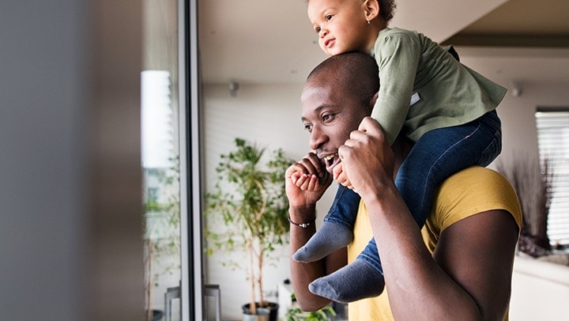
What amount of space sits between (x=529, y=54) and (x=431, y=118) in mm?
3915

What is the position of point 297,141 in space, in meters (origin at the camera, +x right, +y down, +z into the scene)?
(0.14, -0.21, 4.73)

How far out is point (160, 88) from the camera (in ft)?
2.39

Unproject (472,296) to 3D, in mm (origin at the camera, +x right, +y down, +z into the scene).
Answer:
(217, 157, 494)

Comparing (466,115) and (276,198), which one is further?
(276,198)

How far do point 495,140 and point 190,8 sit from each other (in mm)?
1095

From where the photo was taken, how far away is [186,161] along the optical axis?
1.40 meters

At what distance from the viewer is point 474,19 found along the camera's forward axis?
2.85 meters

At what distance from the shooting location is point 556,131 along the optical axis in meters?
5.16

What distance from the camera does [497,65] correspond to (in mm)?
4183

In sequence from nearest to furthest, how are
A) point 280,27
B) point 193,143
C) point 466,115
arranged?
point 466,115
point 193,143
point 280,27

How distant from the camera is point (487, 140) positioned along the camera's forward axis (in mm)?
648

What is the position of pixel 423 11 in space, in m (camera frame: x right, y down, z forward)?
(0.88, -0.95, 2.74)

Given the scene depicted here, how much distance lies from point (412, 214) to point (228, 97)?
14.0 feet

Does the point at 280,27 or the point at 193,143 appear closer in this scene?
the point at 193,143

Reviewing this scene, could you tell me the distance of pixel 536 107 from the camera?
16.5 ft

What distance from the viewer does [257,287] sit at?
462 centimetres

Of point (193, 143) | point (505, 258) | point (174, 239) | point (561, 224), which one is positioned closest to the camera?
point (505, 258)

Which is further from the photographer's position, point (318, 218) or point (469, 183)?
point (318, 218)

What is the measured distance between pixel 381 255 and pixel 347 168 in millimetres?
110

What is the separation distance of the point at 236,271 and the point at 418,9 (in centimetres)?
316

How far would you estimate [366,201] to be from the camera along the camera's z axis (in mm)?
509

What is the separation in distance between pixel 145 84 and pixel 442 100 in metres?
0.45
